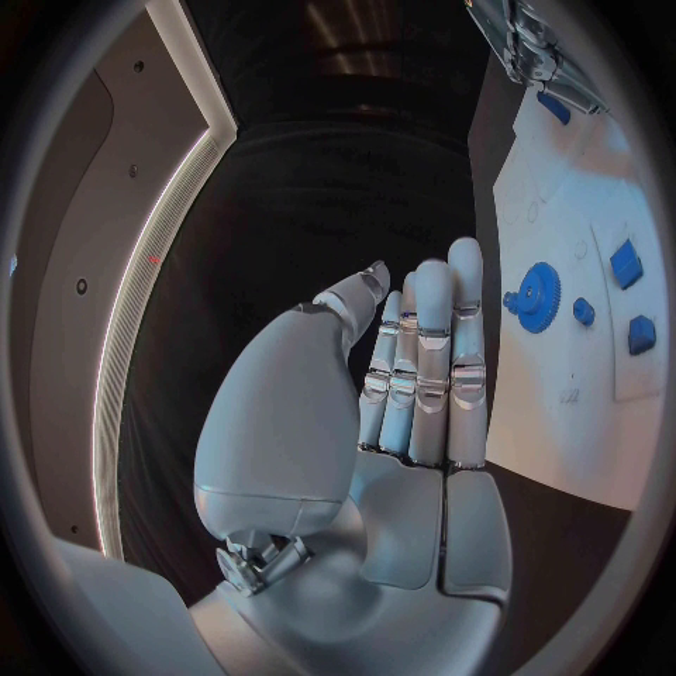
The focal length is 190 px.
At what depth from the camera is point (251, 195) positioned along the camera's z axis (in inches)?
28.91

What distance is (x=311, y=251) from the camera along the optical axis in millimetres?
615

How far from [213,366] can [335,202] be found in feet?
2.164

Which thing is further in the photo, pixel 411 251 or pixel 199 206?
pixel 199 206

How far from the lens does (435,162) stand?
591mm

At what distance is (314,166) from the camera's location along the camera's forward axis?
69.9 cm

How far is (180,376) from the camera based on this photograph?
0.621 metres

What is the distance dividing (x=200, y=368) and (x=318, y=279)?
524 mm

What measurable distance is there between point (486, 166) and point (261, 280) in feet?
2.348

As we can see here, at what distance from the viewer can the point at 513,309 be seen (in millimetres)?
172

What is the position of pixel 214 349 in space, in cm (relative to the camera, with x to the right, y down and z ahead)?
(-46.6, 3.5, 61.5)

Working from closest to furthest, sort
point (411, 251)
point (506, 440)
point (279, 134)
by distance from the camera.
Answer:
point (506, 440) < point (411, 251) < point (279, 134)

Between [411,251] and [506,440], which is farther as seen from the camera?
[411,251]

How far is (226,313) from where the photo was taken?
0.634m

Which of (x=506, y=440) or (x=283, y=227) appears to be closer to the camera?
(x=506, y=440)

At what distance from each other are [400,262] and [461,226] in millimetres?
251

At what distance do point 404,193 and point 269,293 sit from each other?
21.85 inches

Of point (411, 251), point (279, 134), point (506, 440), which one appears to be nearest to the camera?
point (506, 440)

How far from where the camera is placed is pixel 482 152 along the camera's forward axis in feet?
1.032

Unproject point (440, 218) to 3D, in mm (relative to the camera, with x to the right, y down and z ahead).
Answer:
(332, -321, 549)

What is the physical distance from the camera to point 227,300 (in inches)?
25.30

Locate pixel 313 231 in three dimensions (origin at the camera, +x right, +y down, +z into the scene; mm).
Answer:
(-99, -299, 631)

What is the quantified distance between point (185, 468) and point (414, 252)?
105.8cm
